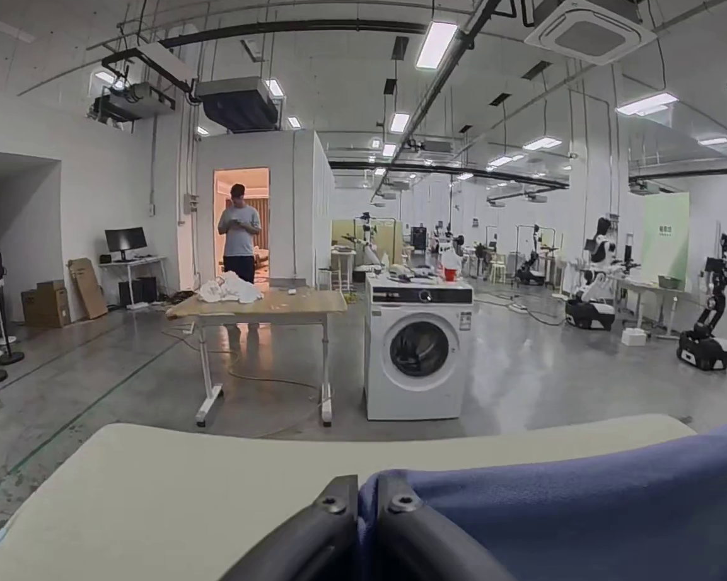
| pixel (227, 294) z distance from camera (cm) | 204 |
| depth reading for pixel (535, 197) (cm) | 769 |
| deeper object, pixel (556, 66) vs pixel (110, 376) | pixel (556, 66) |
